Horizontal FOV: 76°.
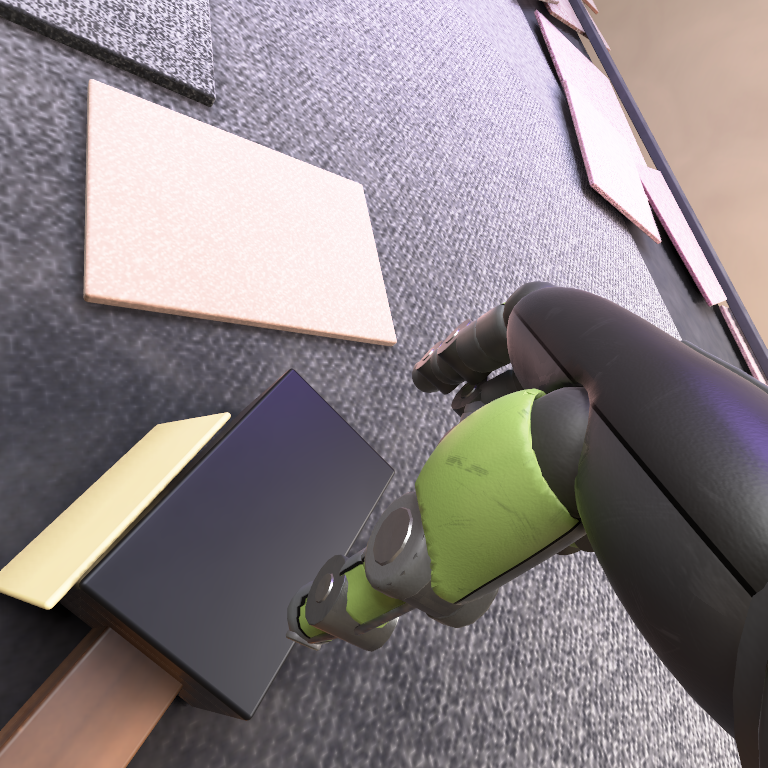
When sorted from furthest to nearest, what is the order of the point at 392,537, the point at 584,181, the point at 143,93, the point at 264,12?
the point at 584,181, the point at 264,12, the point at 143,93, the point at 392,537

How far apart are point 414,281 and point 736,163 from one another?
6.210 feet

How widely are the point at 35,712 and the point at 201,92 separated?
35.7 centimetres

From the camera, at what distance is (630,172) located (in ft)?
2.965

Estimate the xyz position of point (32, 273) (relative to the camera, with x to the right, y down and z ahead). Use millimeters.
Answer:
(-169, -53, 237)

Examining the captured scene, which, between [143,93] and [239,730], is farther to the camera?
[143,93]

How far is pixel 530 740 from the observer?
30.7cm

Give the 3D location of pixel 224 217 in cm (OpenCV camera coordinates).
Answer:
(-10.1, -10.5, 31.1)

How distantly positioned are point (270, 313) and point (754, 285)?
195.1 centimetres

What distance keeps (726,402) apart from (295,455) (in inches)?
6.82

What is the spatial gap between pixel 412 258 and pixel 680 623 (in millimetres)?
395

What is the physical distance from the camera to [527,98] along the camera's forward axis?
0.789 metres

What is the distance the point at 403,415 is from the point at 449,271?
0.173 meters

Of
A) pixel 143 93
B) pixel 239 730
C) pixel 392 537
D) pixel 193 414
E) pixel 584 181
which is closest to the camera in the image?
pixel 392 537

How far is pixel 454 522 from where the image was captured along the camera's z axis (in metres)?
0.093

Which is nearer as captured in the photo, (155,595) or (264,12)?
(155,595)

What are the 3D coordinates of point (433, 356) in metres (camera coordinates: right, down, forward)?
(0.019, -0.010, 0.184)

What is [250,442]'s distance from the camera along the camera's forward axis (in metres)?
0.206

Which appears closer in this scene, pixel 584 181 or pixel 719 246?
pixel 584 181

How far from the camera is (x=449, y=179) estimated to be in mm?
526

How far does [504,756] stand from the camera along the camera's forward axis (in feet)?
0.955

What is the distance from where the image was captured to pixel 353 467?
0.762ft

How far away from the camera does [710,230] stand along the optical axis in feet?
5.839
